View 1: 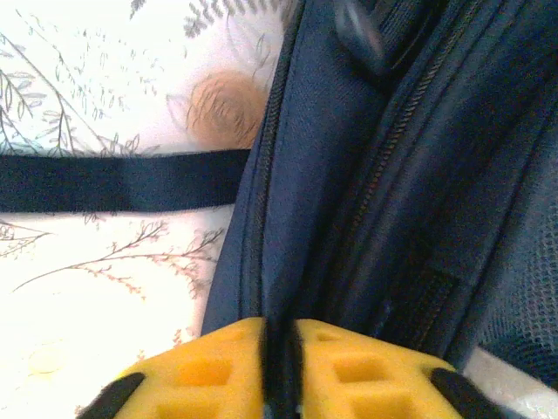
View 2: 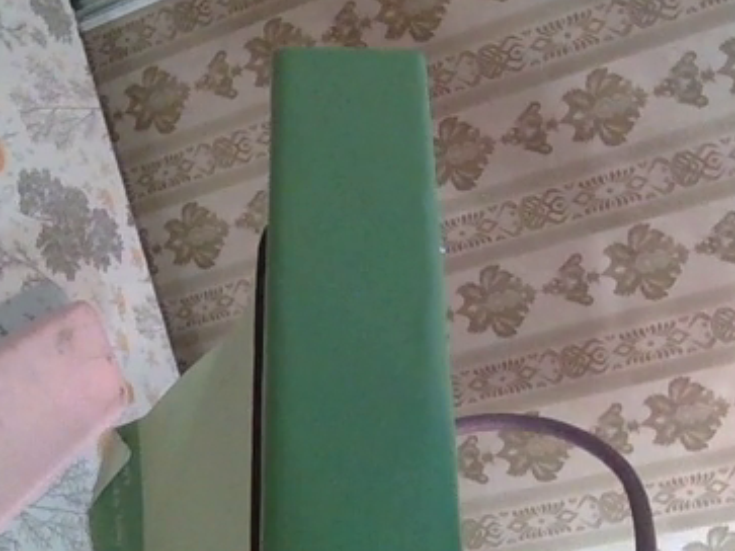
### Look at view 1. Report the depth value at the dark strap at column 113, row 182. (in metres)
0.139

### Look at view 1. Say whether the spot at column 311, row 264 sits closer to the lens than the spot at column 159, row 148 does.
Yes.

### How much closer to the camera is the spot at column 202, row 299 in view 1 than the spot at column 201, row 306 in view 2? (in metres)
0.641

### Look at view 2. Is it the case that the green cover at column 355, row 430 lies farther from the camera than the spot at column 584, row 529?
No.

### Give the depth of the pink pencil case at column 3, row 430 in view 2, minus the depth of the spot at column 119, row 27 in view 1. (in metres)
0.316

